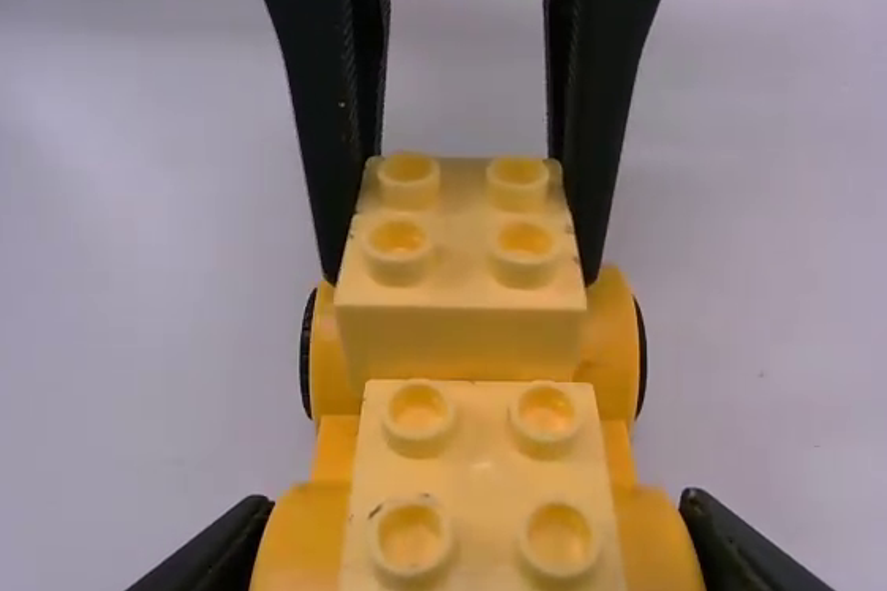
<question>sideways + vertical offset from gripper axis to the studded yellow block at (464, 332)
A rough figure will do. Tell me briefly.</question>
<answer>Slide 0.00 meters to the left and 0.03 meters up.</answer>
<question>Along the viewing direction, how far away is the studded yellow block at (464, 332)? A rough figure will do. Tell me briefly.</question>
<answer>Around 0.09 meters.</answer>
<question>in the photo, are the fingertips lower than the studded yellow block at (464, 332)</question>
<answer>Yes.</answer>
